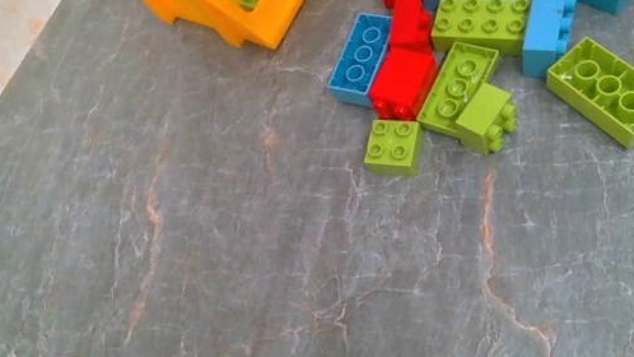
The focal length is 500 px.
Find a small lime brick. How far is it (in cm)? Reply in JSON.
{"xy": [395, 142], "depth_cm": 32.8}
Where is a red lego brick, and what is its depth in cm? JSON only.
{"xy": [406, 78], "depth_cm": 32.7}
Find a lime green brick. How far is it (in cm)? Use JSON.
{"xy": [615, 94], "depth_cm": 28.6}
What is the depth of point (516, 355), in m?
0.278
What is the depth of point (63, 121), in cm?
48.1
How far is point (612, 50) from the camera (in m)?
0.317
